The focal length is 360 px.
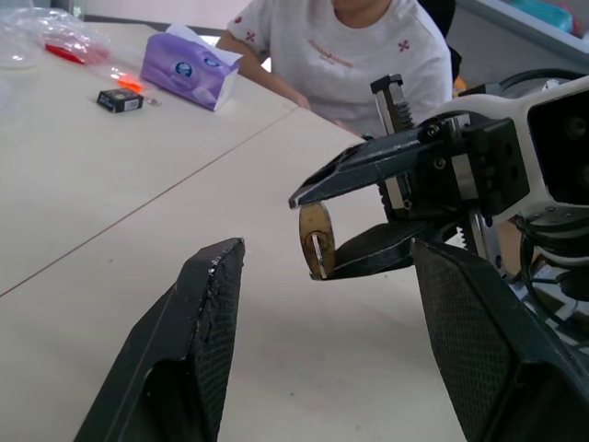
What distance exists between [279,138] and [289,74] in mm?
434

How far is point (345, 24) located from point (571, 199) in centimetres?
84.7

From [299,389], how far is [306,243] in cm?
15.1

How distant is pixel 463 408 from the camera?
0.240ft

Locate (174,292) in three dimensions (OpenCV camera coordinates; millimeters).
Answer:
(-23, 13, 71)

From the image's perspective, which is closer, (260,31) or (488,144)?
(488,144)

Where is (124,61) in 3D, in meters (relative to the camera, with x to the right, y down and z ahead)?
(-0.259, -0.249, 0.550)

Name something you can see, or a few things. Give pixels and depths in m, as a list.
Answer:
- padlock [317,241]: 0.121 m
- person [355,56]: 0.862 m

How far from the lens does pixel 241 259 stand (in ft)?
0.328

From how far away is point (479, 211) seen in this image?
145 mm

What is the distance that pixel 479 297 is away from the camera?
67mm

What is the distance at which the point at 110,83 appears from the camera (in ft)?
1.568

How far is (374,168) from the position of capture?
12.6 centimetres

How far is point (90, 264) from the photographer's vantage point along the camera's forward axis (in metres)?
0.248

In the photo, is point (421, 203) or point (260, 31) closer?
point (421, 203)

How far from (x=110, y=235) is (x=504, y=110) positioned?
0.867 ft

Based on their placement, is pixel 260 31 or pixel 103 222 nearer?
pixel 103 222

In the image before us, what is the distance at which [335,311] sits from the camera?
30.3 cm
